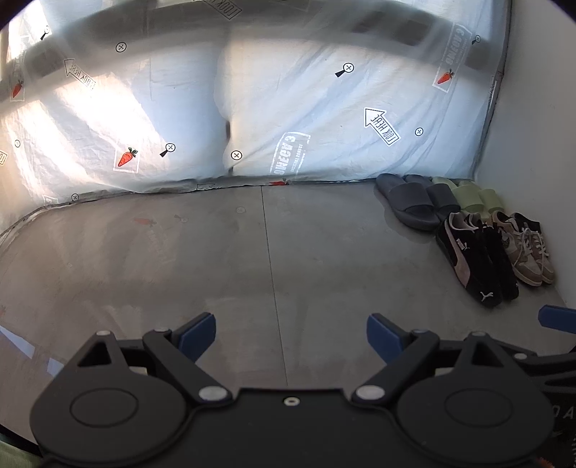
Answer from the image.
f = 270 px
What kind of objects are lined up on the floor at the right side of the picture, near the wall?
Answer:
They are pairs of footwear.
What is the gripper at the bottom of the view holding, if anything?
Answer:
Nothing, it's empty.
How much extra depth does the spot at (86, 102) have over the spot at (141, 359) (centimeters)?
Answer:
~39.1 cm
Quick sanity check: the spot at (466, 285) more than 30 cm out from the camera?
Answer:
yep
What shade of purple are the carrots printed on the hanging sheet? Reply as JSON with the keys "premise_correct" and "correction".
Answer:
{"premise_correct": false, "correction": "The printed carrots are orange-red with green tops, not purple."}
